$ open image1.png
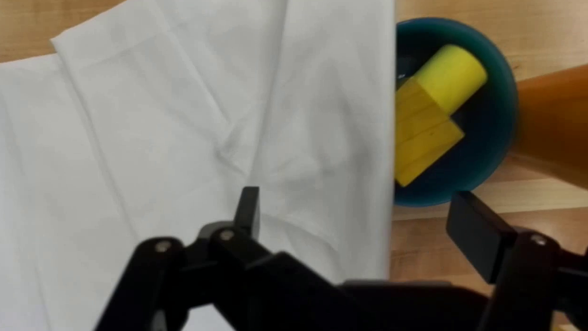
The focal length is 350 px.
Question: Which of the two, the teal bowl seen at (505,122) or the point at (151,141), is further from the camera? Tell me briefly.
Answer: the point at (151,141)

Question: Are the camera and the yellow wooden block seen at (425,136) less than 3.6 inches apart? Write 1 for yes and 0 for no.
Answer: 0

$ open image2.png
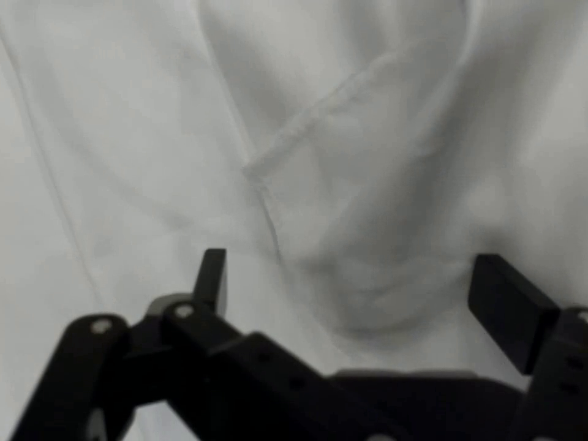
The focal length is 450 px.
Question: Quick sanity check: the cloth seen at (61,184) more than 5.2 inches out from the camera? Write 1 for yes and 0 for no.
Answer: 1

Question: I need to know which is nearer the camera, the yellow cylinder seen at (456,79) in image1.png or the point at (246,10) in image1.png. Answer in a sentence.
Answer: The yellow cylinder seen at (456,79) in image1.png is closer to the camera.

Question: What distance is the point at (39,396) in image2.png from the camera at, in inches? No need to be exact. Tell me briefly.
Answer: 3 inches, roughly.

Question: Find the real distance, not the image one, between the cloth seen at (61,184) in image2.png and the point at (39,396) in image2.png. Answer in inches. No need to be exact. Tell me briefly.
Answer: About 7 inches apart.

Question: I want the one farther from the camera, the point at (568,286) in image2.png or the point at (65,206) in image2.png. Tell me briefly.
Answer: The point at (65,206) in image2.png.

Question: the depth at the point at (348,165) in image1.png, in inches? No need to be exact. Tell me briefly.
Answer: Somewhere near 8 inches.

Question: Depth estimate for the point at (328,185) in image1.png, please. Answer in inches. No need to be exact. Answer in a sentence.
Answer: It's roughly 9 inches from the lens.

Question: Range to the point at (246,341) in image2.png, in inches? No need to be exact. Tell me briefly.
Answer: About 4 inches from the camera.

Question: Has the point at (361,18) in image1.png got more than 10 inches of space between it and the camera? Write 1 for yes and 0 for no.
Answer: 0

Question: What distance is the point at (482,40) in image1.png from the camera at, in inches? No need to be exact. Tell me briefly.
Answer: 9 inches from the camera.

